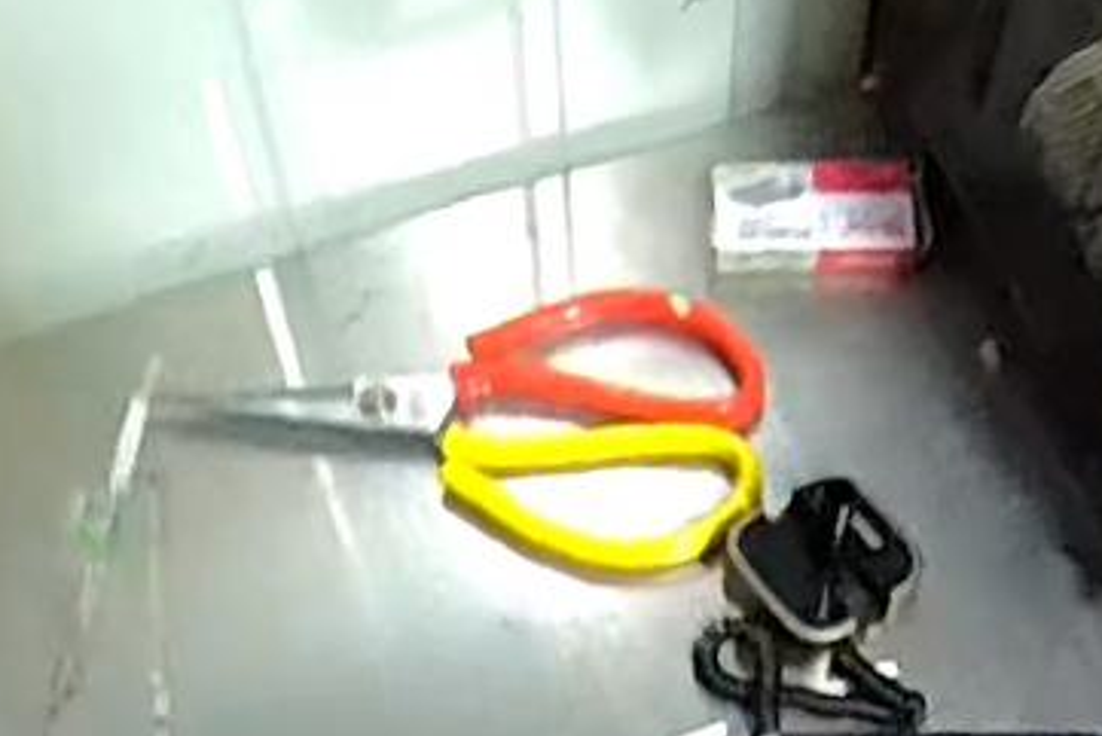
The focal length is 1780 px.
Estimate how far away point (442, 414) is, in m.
0.56
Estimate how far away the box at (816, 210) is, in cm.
60.5
